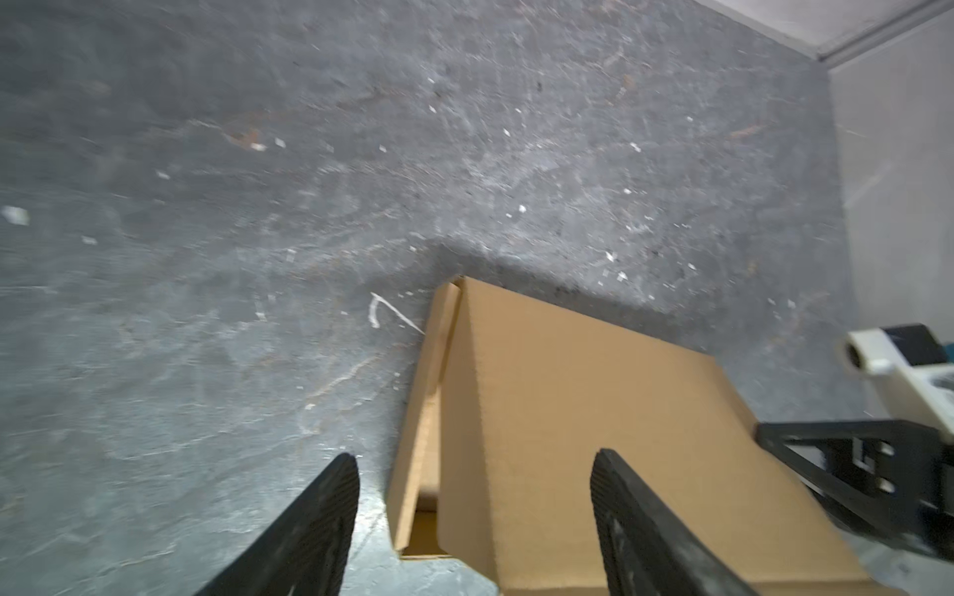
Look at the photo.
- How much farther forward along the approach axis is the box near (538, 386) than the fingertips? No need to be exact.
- around 0.08 m
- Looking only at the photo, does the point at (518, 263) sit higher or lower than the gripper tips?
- higher
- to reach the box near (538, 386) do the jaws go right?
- yes
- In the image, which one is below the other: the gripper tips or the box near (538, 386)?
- the gripper tips
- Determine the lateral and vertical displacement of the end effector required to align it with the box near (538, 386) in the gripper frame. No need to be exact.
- 0.03 m right, 0.04 m down
